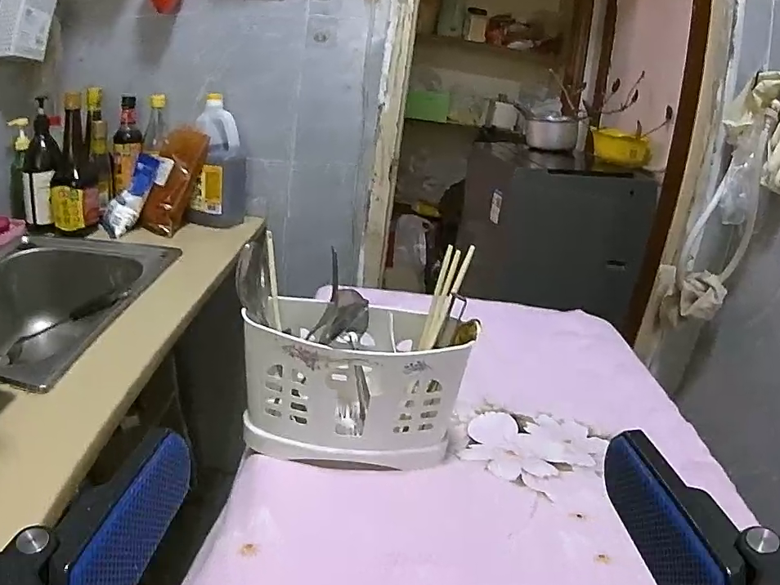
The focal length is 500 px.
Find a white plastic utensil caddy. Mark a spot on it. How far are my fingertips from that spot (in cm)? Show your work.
Where the fingertips would meet: pixel (396, 420), depth: about 13.1 cm
White plastic utensil caddy: pixel (298, 382), depth: about 38.6 cm
Ahead = object depth - fingertip depth = 38.6 - 13.1 = 25.5 cm
Right of the fingertips: about -7.7 cm
Down from the fingertips: about 3.8 cm
Straight-line distance = sqrt(ahead^2 + right^2 + down^2) = sqrt(25.5^2 + (-7.7)^2 + 3.8^2) = 26.9 cm
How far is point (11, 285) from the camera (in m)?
0.706
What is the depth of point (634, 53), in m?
1.599
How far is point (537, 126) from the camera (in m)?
1.626
